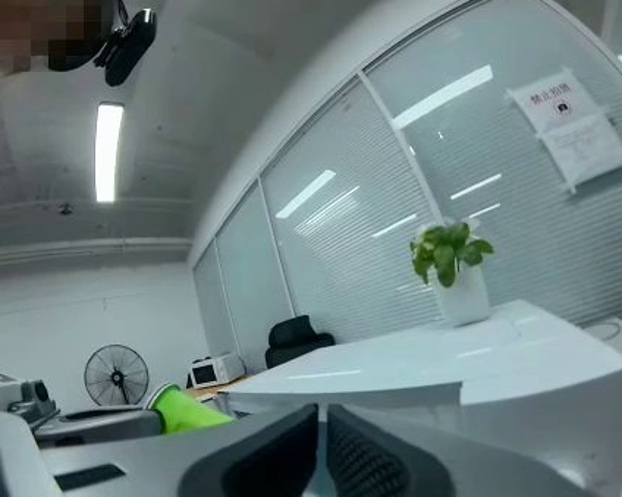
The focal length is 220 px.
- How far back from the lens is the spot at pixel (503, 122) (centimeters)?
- Roughly 69.0 cm
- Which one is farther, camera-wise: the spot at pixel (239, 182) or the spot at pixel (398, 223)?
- The spot at pixel (239, 182)
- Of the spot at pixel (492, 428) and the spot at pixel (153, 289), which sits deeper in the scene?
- The spot at pixel (153, 289)
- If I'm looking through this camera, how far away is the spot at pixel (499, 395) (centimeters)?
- Roughly 7.0 cm
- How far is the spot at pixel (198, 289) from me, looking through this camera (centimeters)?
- Roughly 296.8 cm
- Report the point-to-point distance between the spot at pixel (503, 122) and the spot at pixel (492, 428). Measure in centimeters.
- Roughly 112.6 cm
